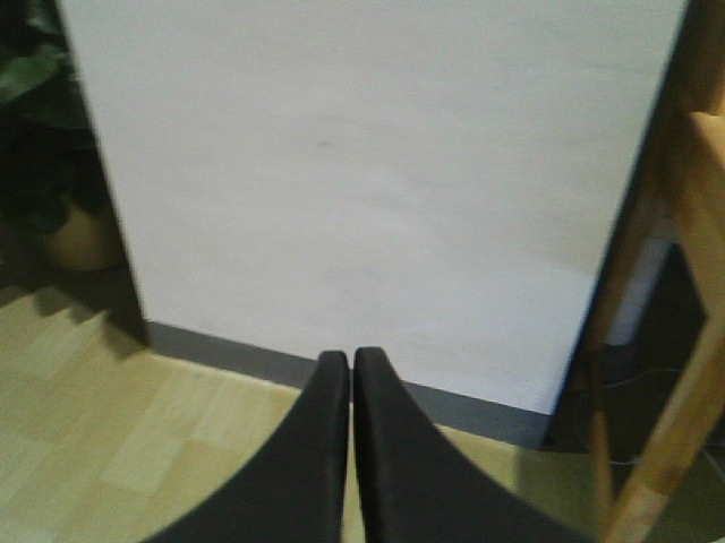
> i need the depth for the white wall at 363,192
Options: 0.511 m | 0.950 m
0.950 m
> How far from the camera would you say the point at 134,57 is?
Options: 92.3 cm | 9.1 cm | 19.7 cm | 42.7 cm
92.3 cm
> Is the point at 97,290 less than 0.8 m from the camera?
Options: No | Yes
No
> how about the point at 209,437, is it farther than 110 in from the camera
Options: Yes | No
No
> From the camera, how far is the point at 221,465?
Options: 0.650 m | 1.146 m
1.146 m
